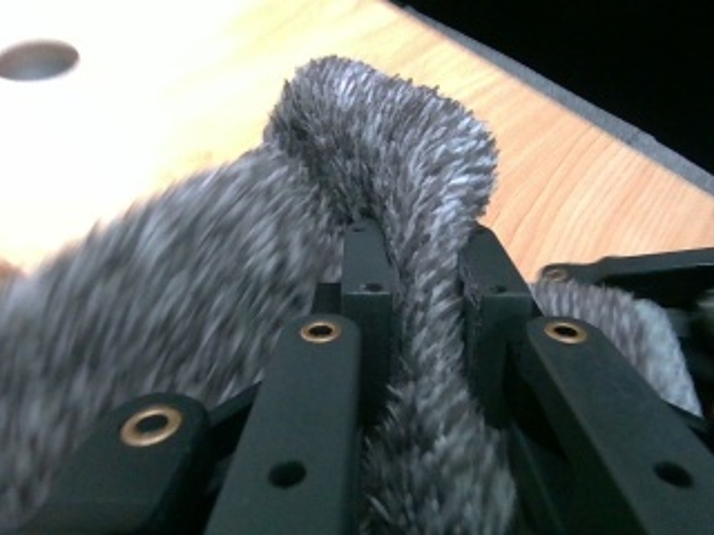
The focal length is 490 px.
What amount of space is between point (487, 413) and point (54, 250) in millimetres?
231

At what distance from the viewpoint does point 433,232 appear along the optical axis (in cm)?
9.6

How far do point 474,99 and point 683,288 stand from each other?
254mm

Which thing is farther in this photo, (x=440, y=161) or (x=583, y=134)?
(x=583, y=134)

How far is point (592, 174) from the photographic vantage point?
31.6 centimetres

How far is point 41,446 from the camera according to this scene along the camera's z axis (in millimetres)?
98

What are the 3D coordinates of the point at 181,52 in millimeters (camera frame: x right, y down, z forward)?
(-120, -149, 339)

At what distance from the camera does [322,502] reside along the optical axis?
1.90 inches

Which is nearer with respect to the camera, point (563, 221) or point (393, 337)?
point (393, 337)

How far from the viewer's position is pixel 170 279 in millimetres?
107

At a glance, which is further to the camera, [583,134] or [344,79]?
[583,134]

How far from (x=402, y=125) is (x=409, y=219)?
2.7cm

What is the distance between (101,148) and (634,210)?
0.324m

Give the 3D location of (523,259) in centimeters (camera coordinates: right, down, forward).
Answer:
(9.3, -0.4, 26.6)

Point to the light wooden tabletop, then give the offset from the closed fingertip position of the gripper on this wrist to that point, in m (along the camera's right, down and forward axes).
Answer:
[605,168], offset (0.160, -0.064, 0.214)

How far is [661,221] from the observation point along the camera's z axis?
29.7cm

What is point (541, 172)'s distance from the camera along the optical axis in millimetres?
311

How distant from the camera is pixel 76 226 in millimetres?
248
